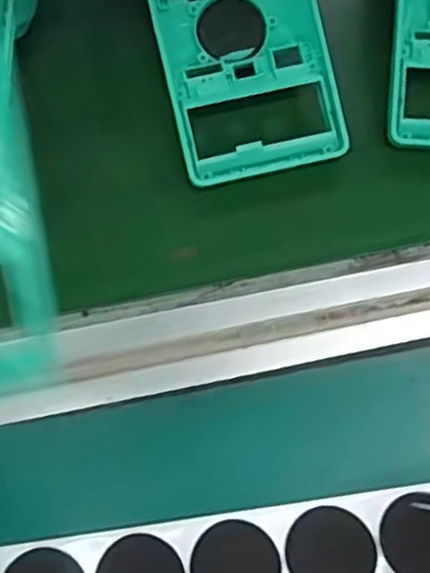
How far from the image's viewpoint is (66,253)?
1.120 ft

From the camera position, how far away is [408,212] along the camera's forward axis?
38.7 cm

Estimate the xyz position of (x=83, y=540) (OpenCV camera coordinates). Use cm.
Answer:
(-5.2, 10.0, 26.5)

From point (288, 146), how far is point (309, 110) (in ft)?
0.093

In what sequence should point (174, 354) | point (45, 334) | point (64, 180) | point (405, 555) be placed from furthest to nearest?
point (64, 180), point (174, 354), point (405, 555), point (45, 334)

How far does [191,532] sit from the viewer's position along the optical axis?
27.1 centimetres

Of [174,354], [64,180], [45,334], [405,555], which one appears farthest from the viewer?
[64,180]

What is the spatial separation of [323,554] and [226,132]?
0.202m

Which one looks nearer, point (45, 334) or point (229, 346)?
point (45, 334)

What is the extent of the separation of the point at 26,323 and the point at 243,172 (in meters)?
0.177

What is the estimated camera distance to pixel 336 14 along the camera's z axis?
40.7 centimetres

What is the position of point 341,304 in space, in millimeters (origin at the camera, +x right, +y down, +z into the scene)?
(57, 8, 317)

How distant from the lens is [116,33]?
0.373m

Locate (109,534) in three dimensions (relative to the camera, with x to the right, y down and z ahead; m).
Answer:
(-0.042, 0.098, 0.267)

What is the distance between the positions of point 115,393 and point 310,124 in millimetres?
167

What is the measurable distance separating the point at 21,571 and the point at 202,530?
72 millimetres

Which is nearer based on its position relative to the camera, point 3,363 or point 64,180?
point 3,363

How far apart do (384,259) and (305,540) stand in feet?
0.447

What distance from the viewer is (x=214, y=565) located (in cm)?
26.6

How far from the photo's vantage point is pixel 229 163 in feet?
1.100

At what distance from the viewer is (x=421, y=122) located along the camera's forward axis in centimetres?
34.3

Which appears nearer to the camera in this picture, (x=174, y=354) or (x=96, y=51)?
(x=174, y=354)

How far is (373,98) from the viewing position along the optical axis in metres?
0.366
